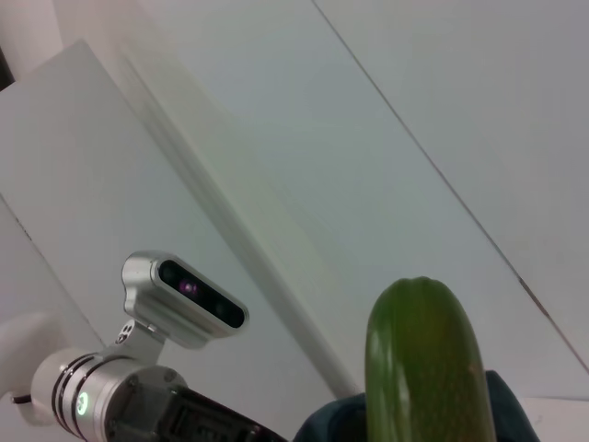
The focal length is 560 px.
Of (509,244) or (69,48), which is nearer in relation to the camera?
(509,244)

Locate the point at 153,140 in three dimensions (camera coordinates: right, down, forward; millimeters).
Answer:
(-323, -180, 1224)

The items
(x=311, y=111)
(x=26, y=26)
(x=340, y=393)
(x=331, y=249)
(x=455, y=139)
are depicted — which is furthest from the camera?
(x=26, y=26)

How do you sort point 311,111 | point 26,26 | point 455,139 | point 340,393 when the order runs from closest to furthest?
1. point 455,139
2. point 311,111
3. point 340,393
4. point 26,26

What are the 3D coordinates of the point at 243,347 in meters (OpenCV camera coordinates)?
(-0.126, 0.275, 1.226)

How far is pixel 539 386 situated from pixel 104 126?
3.301ft

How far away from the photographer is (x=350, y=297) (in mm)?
888

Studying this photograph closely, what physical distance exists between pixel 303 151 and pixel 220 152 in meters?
0.313

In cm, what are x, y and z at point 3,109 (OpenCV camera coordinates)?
(-66.0, -25.2, 124.9)

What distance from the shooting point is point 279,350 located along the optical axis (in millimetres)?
1222

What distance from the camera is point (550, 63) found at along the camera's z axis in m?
0.375

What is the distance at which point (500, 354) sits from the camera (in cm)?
63.4

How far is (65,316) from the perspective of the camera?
1.251 metres

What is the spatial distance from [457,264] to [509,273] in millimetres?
64

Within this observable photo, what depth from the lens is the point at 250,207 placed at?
104.0 cm

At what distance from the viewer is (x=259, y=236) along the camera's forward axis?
110.5 centimetres

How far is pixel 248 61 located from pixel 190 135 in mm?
423

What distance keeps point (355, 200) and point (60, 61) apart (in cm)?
88.1

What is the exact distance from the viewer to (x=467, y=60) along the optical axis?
1.403 ft

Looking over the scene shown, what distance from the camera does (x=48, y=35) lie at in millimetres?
1535

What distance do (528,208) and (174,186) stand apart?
89.1 centimetres

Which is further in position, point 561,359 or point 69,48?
point 69,48

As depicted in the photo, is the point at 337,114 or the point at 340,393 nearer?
the point at 337,114
